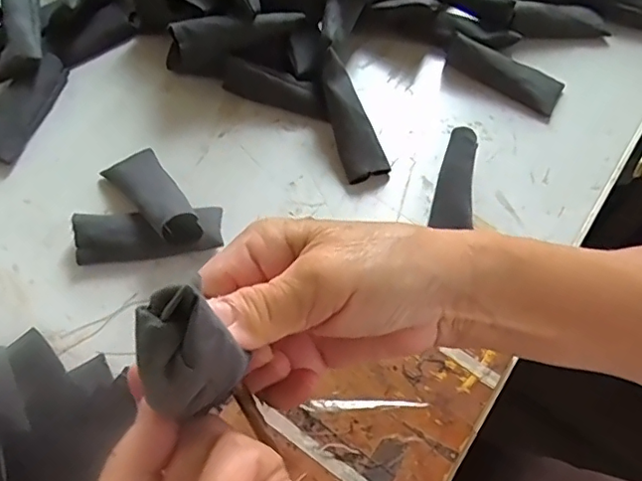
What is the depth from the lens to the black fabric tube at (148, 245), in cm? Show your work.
Opposite edges: (74, 239), (220, 232)
Physical size across the line of sight ~ 10.6 cm
Apparent size = sqrt((220 - 74)**2 + (239 - 232)**2) = 146 px
Focal length ~ 560 px
Depth = focal length * physical size / apparent size = 560 * 10.6 / 146 = 40.7 cm
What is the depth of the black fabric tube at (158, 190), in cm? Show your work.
Opposite edges: (126, 157), (186, 242)
Physical size across the line of sight ~ 7.7 cm
Apparent size = sqrt((186 - 126)**2 + (242 - 157)**2) = 104 px
Depth = focal length * physical size / apparent size = 560 * 7.7 / 104 = 41.5 cm
